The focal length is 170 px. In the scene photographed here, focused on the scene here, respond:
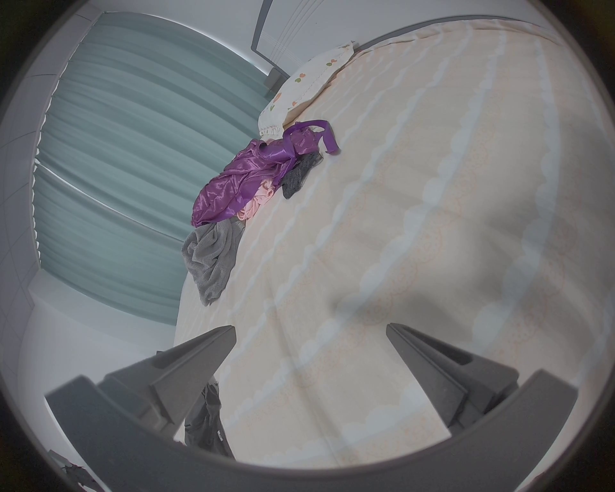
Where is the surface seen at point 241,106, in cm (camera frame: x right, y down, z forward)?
(-54.3, -116.0, 107.0)

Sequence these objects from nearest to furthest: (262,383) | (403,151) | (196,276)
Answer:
(403,151) < (262,383) < (196,276)

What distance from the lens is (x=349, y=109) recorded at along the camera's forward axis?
9.49 inches

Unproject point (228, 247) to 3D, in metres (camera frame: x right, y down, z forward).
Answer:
(-0.185, 0.002, 0.366)

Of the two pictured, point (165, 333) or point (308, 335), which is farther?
point (165, 333)

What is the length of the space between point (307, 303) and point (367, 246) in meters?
0.077

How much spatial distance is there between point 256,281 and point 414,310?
0.217m

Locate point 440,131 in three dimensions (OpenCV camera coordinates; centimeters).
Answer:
(12.1, -10.4, 10.6)

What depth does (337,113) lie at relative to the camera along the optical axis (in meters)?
0.268

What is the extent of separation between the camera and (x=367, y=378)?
0.292 feet

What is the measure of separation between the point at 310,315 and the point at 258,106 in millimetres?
1653

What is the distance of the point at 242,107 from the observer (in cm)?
107.6

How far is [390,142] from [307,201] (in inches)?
4.97

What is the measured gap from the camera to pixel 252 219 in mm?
376

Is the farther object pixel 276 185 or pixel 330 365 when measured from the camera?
pixel 276 185

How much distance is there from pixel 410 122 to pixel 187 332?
88.5 cm

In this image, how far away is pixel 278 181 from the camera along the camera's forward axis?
305 mm

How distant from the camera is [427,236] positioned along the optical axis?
0.319 feet

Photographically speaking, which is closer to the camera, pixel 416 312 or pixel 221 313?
pixel 416 312

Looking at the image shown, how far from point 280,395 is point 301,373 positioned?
0.139 ft

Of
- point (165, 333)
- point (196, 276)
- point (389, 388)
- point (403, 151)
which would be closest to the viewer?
point (389, 388)

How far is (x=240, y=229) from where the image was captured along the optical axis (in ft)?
1.291

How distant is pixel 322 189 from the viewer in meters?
0.209
